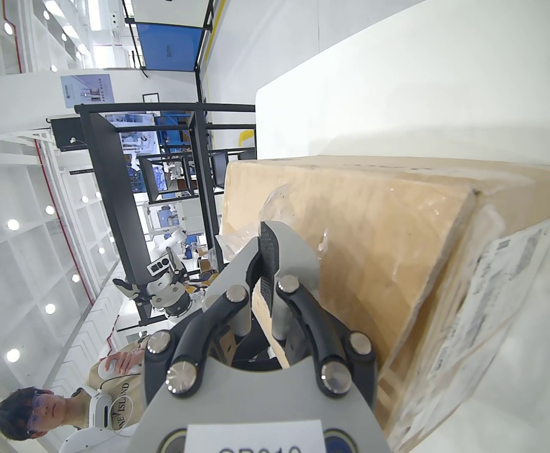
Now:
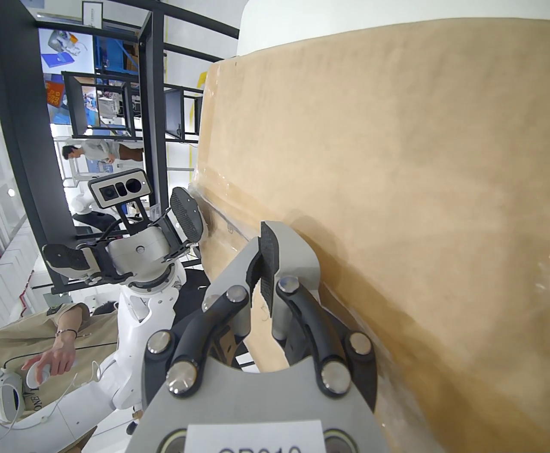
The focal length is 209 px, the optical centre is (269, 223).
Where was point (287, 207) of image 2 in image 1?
hidden
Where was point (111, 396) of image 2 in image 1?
hidden
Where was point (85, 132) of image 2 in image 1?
[157, 197]
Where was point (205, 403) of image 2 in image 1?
on the gripper
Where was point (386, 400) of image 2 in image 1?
hidden
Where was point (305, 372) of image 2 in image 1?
on the gripper
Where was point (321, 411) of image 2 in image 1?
on the gripper
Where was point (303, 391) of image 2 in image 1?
on the gripper
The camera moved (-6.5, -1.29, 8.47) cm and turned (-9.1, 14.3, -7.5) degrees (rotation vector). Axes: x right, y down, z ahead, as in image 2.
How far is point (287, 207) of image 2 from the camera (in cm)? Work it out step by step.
Match in image 1: hidden, so can't triangulate
Depth: about 11.7 cm
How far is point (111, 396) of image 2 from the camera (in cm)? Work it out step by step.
Match in image 1: hidden, so can't triangulate
Depth: about 40.9 cm
